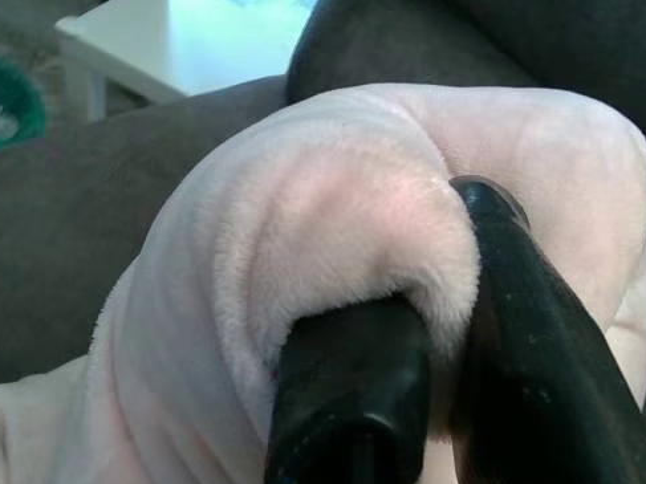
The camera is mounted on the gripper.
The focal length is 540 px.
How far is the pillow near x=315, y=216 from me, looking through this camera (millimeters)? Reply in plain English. The z-distance from the camera to the pillow near x=315, y=216 is 59 mm.
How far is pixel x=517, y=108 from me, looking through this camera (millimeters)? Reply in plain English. The z-distance from the camera to pixel x=517, y=108 is 101 mm.
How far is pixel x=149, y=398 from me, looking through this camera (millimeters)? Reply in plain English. The z-distance from the camera to pixel x=149, y=398 is 104 mm.
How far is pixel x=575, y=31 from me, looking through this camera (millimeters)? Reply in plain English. The z-distance from the camera to pixel x=575, y=31 is 405 mm.
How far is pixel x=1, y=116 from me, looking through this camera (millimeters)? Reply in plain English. The z-distance from the camera to pixel x=1, y=116 is 922 mm.
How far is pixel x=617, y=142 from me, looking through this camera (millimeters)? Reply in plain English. The z-distance from the camera to pixel x=617, y=142 is 97 mm.
